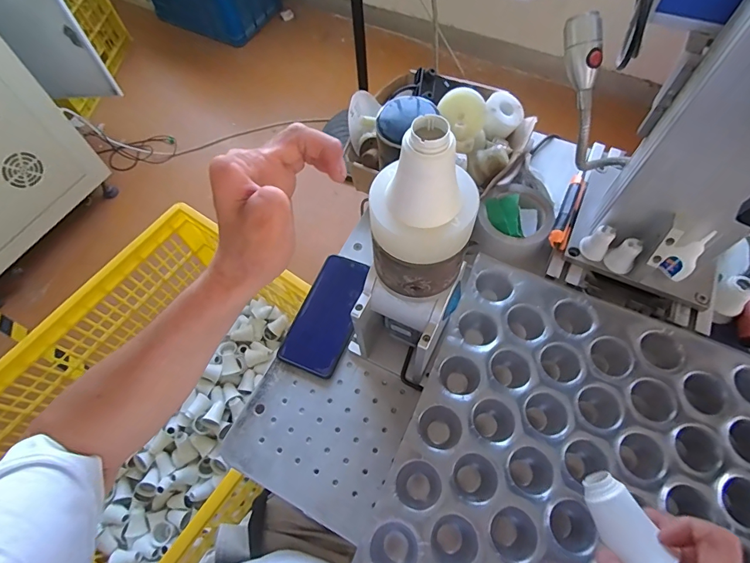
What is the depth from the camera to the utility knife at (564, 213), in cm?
52.6
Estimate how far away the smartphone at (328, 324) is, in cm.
53.2
